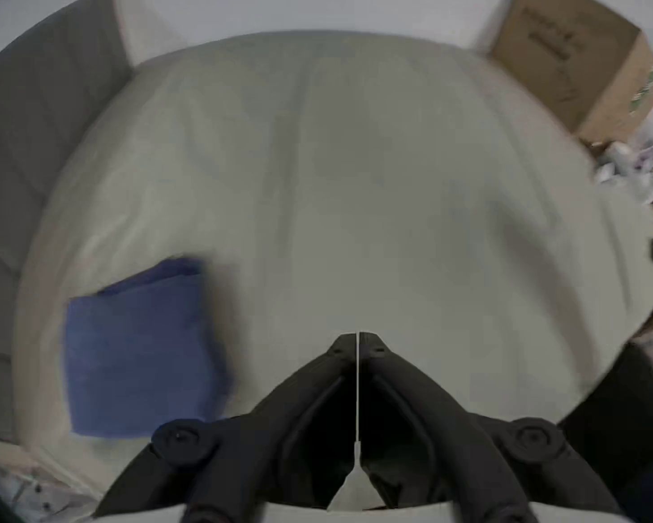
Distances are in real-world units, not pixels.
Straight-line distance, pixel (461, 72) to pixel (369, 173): 66.6 centimetres.
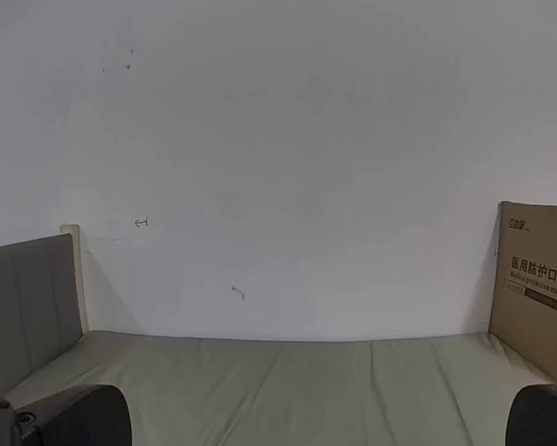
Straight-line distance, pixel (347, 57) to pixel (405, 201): 52.1 centimetres.
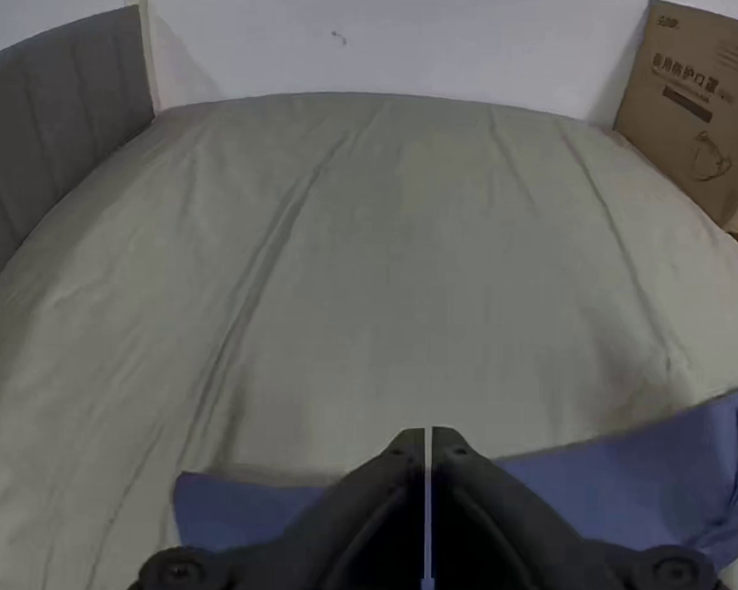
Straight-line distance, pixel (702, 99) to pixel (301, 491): 111.5 centimetres.
